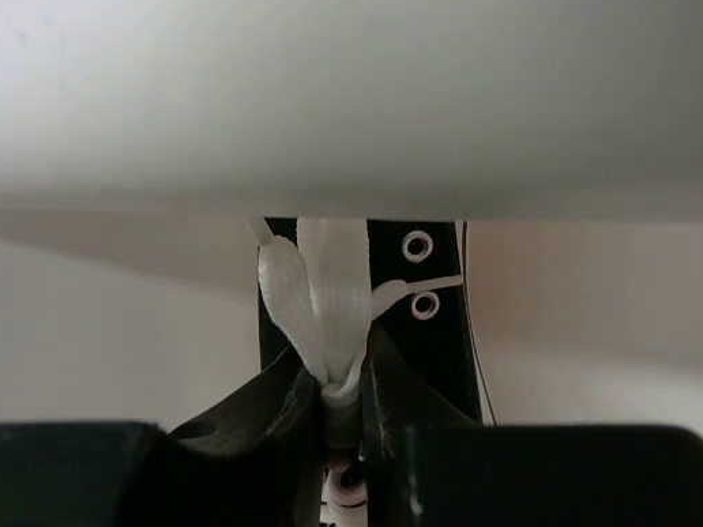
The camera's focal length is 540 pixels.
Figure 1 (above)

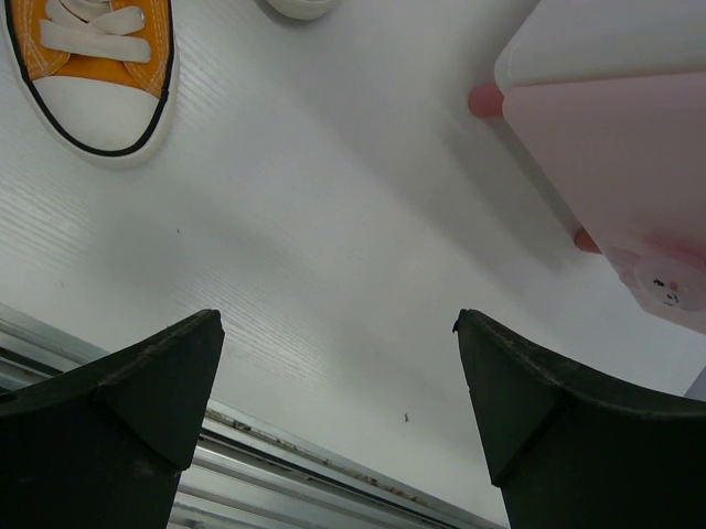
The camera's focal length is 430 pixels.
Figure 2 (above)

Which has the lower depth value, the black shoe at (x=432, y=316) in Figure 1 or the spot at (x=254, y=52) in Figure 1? It's the spot at (x=254, y=52) in Figure 1.
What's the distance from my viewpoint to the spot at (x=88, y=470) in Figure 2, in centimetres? It's about 7.7 centimeters away.
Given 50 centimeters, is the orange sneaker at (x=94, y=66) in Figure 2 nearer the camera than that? yes
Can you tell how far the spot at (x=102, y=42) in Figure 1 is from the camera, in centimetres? That's 7.1 centimeters.
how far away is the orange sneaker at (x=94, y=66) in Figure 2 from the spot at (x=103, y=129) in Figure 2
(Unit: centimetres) It comes to 3.3 centimeters.
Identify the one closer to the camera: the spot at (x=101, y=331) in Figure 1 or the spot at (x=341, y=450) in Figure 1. I'd say the spot at (x=341, y=450) in Figure 1.
